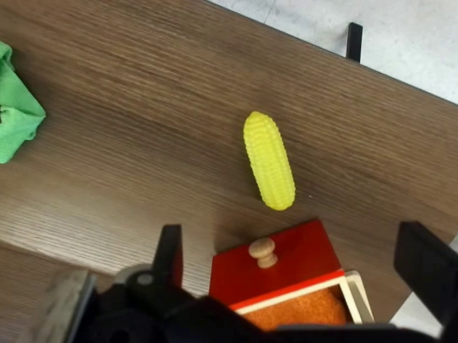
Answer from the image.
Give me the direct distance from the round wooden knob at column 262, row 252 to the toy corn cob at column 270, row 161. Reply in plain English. Measured point to point, the round wooden knob at column 262, row 252 and the toy corn cob at column 270, row 161 are 3.4 in apart.
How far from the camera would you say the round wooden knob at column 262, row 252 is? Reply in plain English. The distance from the camera to the round wooden knob at column 262, row 252 is 14.2 in.
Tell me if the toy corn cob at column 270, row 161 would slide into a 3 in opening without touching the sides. yes
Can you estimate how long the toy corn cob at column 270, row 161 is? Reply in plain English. The maximum extent of the toy corn cob at column 270, row 161 is roughly 3.5 in.
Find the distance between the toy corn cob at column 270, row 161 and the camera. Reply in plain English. The picture puts the toy corn cob at column 270, row 161 at a depth of 12.9 in.
